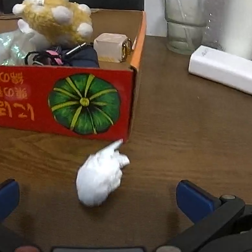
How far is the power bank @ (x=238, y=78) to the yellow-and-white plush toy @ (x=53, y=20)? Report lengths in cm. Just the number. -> 24.3
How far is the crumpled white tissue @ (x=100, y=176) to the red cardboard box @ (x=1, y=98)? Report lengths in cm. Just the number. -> 11.7
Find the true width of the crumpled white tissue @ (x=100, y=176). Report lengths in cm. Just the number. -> 2.9
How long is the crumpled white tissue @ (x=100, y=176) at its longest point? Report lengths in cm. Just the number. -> 4.3
